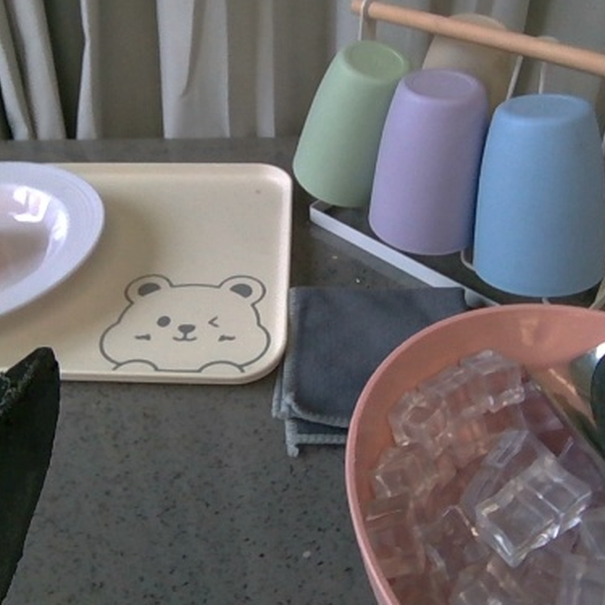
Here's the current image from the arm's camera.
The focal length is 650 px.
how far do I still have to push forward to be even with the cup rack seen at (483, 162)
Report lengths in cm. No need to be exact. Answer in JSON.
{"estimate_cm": 28}

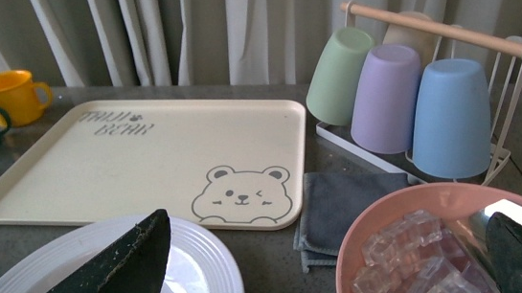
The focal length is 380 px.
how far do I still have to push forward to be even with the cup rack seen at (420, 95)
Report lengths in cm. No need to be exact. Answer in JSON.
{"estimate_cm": 27}

